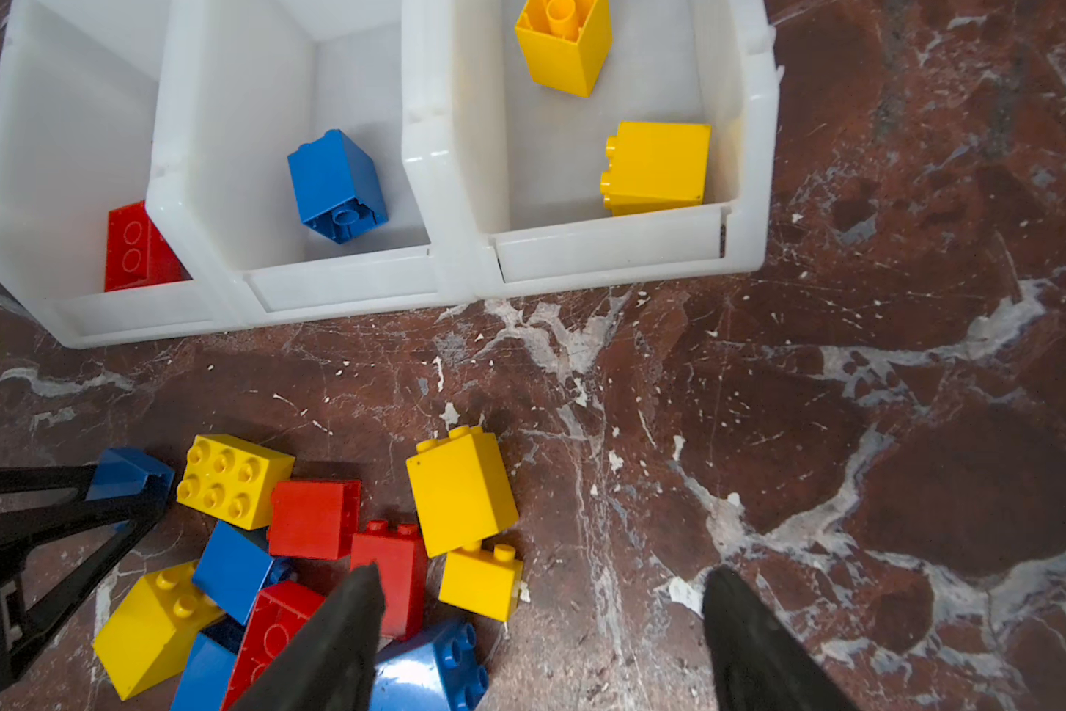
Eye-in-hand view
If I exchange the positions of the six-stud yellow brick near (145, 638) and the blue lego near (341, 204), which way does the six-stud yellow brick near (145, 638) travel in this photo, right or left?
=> right
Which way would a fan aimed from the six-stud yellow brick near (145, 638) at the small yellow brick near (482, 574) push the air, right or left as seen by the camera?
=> right
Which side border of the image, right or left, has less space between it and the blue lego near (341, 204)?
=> left
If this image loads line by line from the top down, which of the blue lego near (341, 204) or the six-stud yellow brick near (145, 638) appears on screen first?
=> the blue lego
